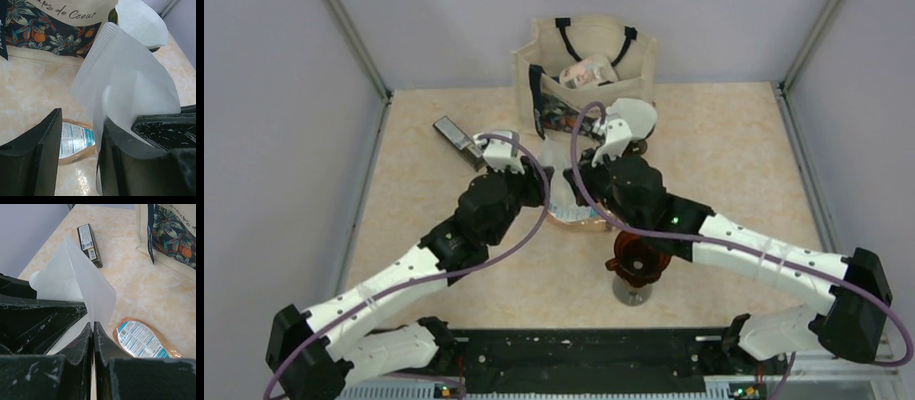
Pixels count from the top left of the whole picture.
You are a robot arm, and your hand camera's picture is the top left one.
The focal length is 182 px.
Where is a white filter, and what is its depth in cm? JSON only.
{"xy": [139, 21], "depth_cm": 28.8}
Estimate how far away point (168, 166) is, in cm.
3.6
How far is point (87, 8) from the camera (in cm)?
31.6
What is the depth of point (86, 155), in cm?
35.6
